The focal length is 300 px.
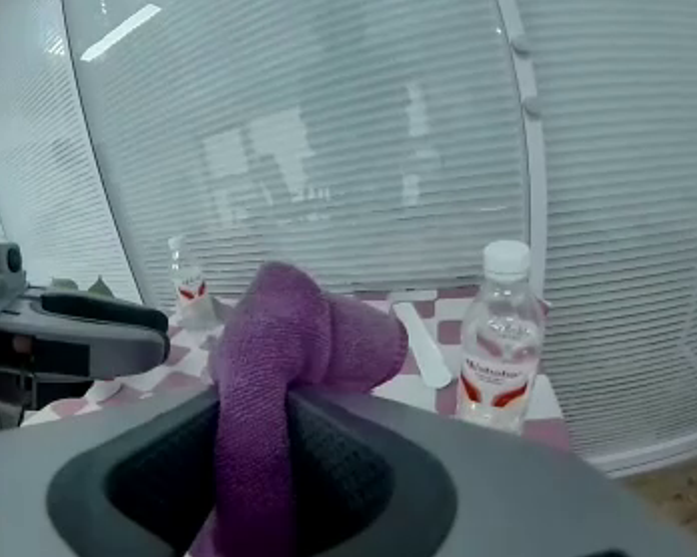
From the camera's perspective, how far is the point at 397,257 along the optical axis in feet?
2.181

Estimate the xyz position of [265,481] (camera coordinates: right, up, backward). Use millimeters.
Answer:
(-23, -68, -90)

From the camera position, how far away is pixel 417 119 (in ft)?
1.756

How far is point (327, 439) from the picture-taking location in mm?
83

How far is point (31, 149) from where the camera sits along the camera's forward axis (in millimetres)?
694

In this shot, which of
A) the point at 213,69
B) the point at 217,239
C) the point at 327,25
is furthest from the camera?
the point at 217,239

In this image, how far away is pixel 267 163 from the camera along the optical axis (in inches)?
24.26

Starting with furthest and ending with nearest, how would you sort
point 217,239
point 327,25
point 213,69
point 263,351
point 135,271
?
point 135,271 > point 217,239 > point 213,69 > point 327,25 > point 263,351

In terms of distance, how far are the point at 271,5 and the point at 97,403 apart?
33.47 inches

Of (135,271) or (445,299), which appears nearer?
(445,299)

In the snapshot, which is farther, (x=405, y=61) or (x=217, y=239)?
(x=217, y=239)

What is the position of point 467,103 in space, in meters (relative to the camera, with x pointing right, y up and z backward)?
(0.234, 0.308, -0.508)

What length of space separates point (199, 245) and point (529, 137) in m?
0.791

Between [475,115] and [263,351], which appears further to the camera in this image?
[475,115]

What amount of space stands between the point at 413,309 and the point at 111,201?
0.917 metres

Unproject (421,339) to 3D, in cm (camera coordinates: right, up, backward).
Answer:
(12.0, -9.9, -50.9)

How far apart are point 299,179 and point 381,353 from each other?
0.563 m

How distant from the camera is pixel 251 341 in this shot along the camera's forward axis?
9.6cm

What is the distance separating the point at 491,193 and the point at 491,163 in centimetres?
5.7

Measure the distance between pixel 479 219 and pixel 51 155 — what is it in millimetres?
1359

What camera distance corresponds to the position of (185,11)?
0.464 m

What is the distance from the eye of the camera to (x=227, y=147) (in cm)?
61.1

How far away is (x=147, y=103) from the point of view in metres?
0.578
